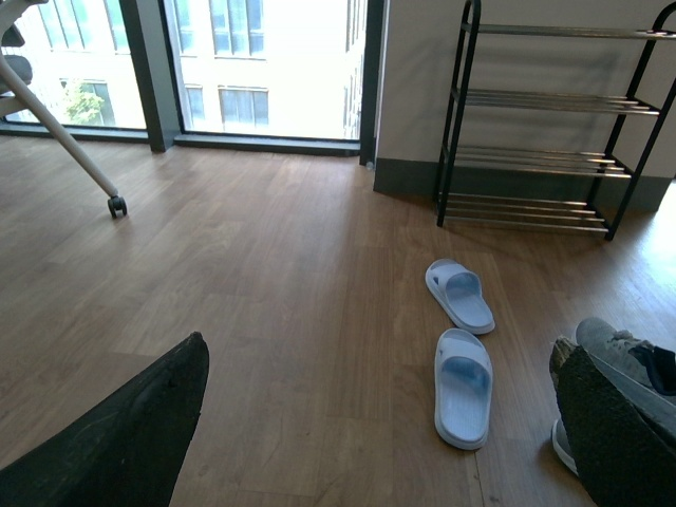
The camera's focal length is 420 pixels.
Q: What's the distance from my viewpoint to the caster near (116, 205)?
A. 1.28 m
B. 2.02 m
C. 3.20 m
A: A.
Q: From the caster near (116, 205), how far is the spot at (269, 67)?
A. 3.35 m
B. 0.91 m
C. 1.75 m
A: B.
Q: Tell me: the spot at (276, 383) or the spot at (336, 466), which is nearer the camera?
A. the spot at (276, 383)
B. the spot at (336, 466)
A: B.
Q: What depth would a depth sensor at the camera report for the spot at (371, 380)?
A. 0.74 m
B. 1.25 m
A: A.
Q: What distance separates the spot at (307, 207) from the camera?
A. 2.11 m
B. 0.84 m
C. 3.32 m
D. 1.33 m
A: D.
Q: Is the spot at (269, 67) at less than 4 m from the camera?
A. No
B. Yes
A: B.
